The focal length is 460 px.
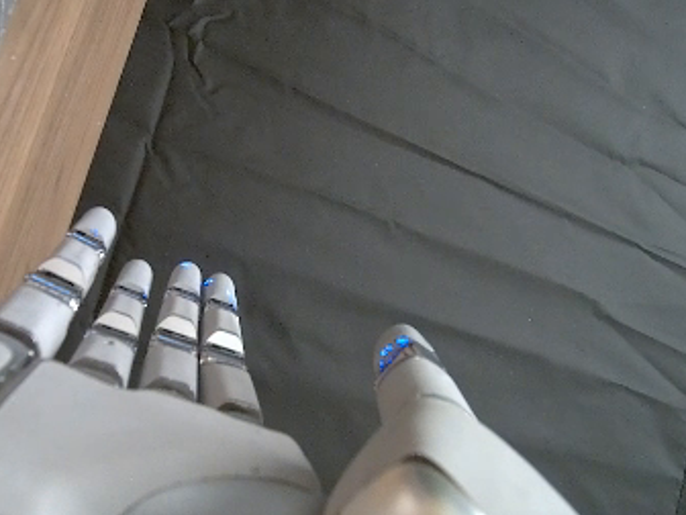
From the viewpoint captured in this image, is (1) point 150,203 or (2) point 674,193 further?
(2) point 674,193

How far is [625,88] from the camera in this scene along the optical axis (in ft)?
2.233

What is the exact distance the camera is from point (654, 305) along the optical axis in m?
0.674

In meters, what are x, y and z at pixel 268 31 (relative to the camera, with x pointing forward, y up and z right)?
(0.505, 0.227, -0.085)

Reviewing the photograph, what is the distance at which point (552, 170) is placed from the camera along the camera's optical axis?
632mm

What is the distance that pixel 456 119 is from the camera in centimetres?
58.7

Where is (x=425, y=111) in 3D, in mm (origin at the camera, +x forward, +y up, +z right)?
(572, 155, 87)

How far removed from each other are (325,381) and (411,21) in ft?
1.290

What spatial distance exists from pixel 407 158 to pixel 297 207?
0.142m

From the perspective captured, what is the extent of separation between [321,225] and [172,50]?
0.233 metres

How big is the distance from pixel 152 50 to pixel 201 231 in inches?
7.14

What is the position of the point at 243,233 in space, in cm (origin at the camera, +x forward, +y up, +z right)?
(47.8, 2.3, -10.8)

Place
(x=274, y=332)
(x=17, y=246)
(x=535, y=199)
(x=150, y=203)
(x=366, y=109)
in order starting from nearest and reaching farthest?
(x=17, y=246), (x=150, y=203), (x=274, y=332), (x=366, y=109), (x=535, y=199)

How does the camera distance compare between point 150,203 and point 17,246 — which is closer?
point 17,246

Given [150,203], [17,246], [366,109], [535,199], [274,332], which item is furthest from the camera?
[535,199]

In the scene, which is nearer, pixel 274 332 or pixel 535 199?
pixel 274 332

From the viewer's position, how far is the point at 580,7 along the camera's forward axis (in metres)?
0.663

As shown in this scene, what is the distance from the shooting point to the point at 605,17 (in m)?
0.676

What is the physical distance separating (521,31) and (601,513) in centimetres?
54.7

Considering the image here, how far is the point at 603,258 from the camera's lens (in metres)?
0.651

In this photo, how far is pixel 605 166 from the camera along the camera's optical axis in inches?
26.03

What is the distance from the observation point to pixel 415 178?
0.561 meters

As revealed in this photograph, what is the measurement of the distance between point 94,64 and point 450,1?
427mm
